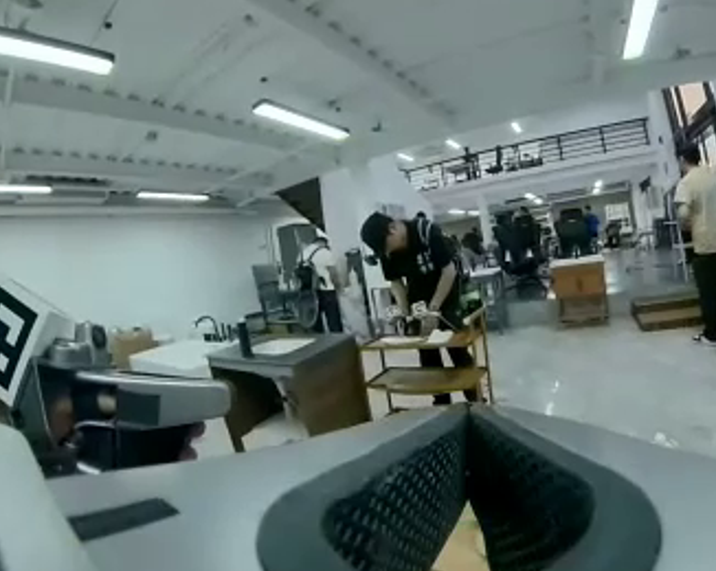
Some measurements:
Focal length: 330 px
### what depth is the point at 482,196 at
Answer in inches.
186.4

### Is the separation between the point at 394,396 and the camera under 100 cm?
no

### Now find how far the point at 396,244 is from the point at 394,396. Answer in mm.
1251

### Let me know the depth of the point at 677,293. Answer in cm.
234.1

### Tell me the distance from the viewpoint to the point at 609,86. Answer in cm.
246.4

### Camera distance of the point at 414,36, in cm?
216.4

